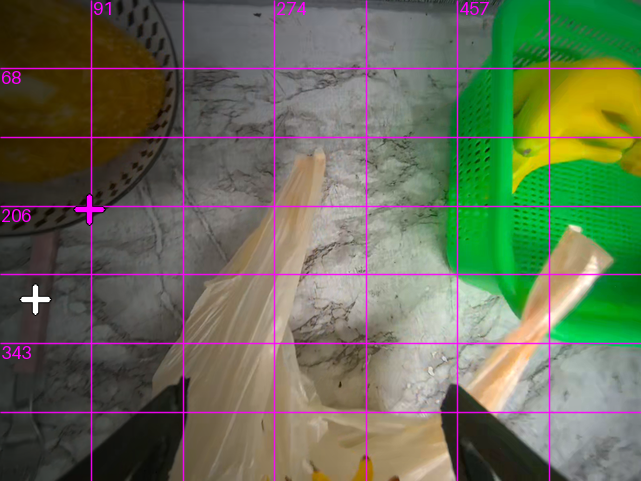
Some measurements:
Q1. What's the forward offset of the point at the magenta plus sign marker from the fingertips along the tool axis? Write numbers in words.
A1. Four inches

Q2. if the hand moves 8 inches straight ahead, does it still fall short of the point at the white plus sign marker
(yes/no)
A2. No

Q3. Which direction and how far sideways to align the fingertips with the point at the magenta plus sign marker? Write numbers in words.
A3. Six inches to the left

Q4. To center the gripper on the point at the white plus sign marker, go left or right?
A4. Left

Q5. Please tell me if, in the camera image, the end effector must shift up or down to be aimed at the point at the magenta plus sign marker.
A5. Up

